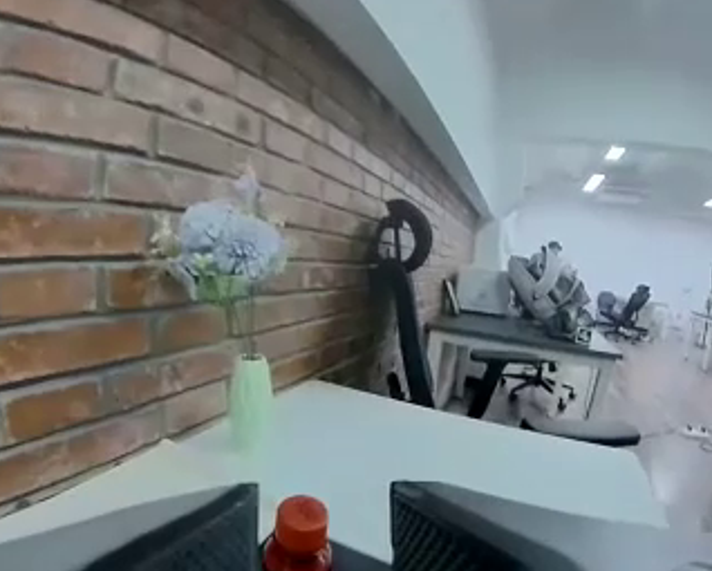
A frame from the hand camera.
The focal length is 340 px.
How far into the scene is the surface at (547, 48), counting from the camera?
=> 91.5 inches.
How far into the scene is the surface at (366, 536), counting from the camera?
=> 10.5 inches.
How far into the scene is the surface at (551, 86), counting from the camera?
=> 92.4 inches.
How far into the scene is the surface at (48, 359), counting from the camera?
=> 9.7 inches.
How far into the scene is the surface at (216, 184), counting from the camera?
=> 17.0 inches.
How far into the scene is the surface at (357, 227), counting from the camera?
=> 32.1 inches.
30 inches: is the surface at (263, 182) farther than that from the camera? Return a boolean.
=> False
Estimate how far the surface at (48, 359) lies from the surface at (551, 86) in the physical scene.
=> 128.3 inches.
